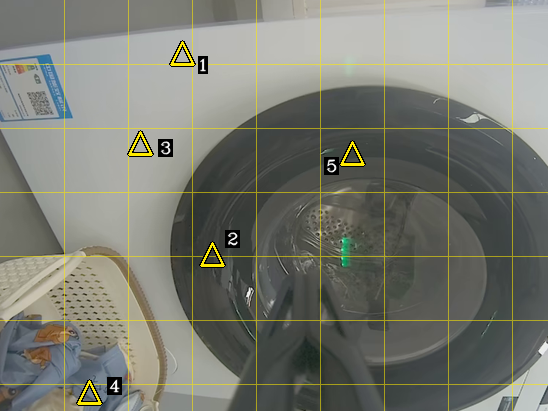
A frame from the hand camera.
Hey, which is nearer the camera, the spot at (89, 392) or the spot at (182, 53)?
the spot at (182, 53)

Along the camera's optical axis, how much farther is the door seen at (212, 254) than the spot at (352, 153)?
8.5 centimetres

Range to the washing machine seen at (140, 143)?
41.6 centimetres

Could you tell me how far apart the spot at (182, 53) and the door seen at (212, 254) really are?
21.8 centimetres

